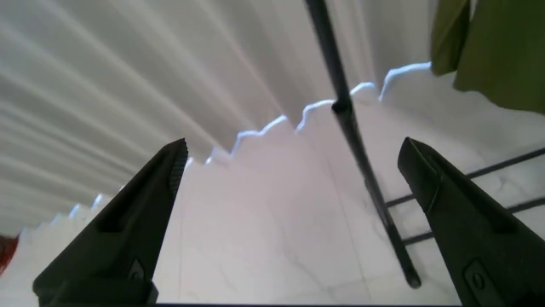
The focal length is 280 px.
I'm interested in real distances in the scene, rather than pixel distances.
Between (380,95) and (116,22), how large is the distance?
1.08 meters

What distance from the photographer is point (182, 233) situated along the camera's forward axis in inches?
53.30

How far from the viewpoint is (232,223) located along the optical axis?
1.27m

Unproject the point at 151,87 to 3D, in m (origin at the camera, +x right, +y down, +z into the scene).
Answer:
(-0.469, -0.268, 1.077)

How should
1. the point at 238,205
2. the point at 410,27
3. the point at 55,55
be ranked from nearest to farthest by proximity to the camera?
1. the point at 55,55
2. the point at 410,27
3. the point at 238,205

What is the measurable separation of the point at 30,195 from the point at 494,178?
225.5 cm

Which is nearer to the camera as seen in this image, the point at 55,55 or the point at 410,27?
the point at 55,55

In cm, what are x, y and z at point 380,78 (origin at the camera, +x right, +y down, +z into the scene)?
(49.4, -34.5, 123.5)

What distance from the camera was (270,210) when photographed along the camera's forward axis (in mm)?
1222

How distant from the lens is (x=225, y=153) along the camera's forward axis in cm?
148.7

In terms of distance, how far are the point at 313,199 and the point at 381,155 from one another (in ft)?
1.09

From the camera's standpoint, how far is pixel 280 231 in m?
1.15

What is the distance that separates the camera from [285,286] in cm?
103.7

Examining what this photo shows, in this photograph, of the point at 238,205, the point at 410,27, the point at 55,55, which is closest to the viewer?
the point at 55,55

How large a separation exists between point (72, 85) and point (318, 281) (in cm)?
115.3

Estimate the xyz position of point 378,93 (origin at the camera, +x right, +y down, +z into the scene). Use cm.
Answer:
(49.9, -28.7, 126.9)

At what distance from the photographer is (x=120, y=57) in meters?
0.95

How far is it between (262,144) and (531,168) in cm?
104.2

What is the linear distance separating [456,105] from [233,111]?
3.116 ft

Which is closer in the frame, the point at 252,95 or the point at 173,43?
the point at 173,43

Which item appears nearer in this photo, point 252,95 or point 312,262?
point 312,262

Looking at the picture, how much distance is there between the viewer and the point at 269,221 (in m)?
1.20

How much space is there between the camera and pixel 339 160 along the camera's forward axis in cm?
119.6
